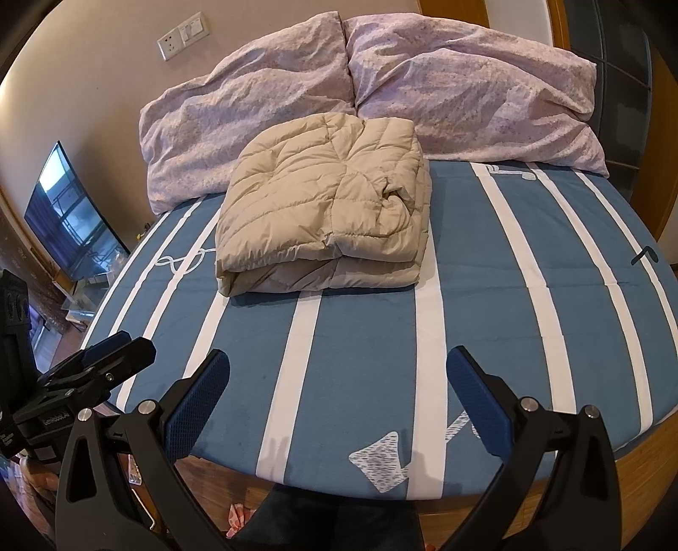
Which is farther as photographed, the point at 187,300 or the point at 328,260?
the point at 187,300

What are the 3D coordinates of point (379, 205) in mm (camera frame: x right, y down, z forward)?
(43, -74, 264)

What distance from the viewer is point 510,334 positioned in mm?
209

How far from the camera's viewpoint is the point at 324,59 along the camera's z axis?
0.406m

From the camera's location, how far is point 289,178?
1.051 feet

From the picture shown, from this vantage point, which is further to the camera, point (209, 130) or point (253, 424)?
point (209, 130)

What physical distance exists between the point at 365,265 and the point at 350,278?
0.071 ft

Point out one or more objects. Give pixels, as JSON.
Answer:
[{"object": "TV screen", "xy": [72, 212]}]

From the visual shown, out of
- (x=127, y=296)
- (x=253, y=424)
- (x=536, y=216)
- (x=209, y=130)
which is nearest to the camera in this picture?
(x=253, y=424)

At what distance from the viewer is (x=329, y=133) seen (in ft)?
1.174

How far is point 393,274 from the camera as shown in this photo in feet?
0.875

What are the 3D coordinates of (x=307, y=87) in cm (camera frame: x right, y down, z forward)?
(-6.2, -37.8, 42.6)

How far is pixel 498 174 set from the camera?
0.386 metres

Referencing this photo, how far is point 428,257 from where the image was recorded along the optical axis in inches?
11.72

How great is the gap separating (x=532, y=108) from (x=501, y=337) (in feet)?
1.393

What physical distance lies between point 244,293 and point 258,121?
0.391 meters

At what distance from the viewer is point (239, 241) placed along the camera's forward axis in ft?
0.880

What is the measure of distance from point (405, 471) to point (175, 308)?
0.374 meters
